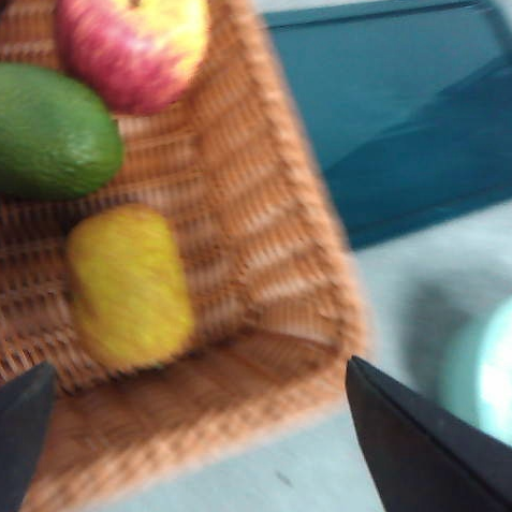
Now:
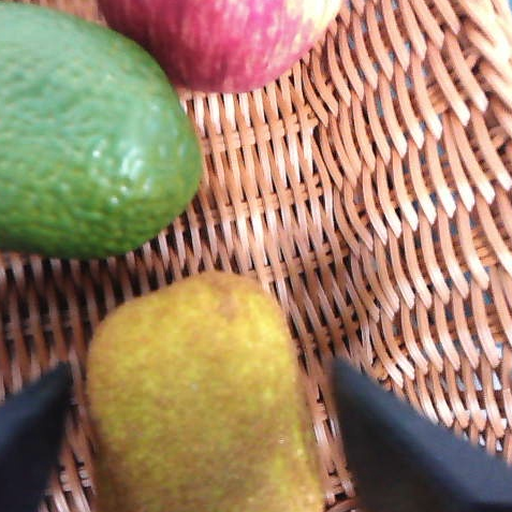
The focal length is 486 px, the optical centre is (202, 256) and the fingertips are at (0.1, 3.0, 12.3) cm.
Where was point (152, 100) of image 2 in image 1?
[97, 113]
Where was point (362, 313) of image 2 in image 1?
[220, 244]
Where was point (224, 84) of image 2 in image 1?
[134, 109]
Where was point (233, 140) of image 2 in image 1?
[141, 143]
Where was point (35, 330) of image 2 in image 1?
[27, 250]
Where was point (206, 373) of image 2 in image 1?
[128, 244]
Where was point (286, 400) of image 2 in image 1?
[167, 259]
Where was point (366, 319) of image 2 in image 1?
[223, 247]
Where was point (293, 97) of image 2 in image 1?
[177, 120]
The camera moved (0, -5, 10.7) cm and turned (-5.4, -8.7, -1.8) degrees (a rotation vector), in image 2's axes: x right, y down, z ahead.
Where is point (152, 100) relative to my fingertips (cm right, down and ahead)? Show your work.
Match in image 1: (97, 113)
Lens distortion: small, but there's too little parallax to triangulate reliably
Estimated depth ≈ 10.7 cm
Right of the camera = (x − centre x) × depth / focal length = (152 − 202) × 10.7 / 486 = -1.1 cm
Down from the camera = (y − centre y) × depth / focal length = (100 − 256) × 10.7 / 486 = -3.4 cm
From the fingertips = (right, down, depth) − fingertips = (-1.1, -3.4, 10.7) − (0.1, 3.0, 12.3) = (-1.2, -6.4, -1.6) cm
Would the fingertips close on that exact spot? no
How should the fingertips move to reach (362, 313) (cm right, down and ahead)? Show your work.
Match in image 1: (220, 244)
Lens distortion: small
With the camera's turn undone = (220, 244) rotated by (5.4, 8.7, 1.8) degrees = (296, 199)
Shift in y = 199 − 313 = -114 px
Pixels from centre = 199 − 256 = -57 px
Depth = (focal length × move down − pixels from centre × move ahead) / shift = (486 × (-5) − (-57) × 10.7) / (-114) = (-2430 − (-609.9)) / (-114) = -1820.1 / (-114) = 16.0 cm
Right of the camera = (x − centre x) × depth / focal length = (362 − 202) × 16.0 / 486 = 5.3 cm
Down from the camera = (y − centre y) × depth / focal length = (313 − 256) × 16.0 / 486 = 1.9 cm
From the fingertips = (right, down, depth) − fingertips = (5.3, 1.9, 16.0) − (0.1, 3.0, 12.3) = (5.2, -1.1, 3.7) cm
Would the fingertips close on that exact spot? no
